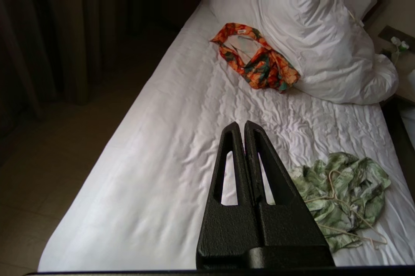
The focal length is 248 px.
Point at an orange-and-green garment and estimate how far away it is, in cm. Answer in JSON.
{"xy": [259, 58], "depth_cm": 110.2}
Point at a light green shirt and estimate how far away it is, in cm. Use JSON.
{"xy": [362, 180], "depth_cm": 92.2}
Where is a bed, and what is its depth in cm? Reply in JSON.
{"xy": [174, 153], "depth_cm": 78.3}
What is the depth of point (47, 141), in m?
1.286
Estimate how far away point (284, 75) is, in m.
1.121
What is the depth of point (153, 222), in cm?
63.6
